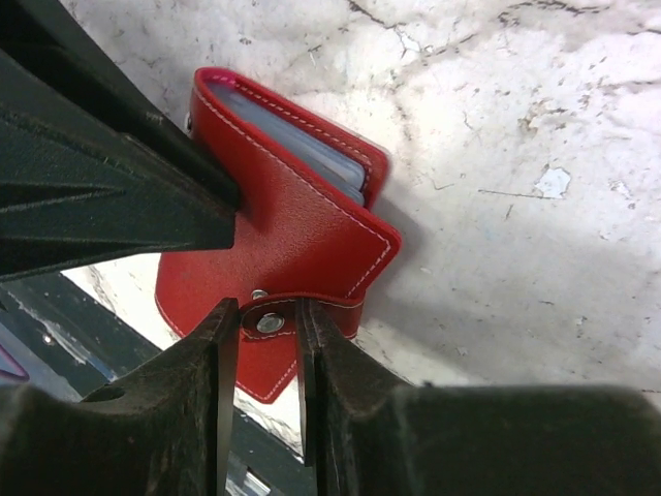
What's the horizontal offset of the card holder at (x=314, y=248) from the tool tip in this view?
It comes to 14 mm right.
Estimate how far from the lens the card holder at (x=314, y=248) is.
I'd say 134 mm.
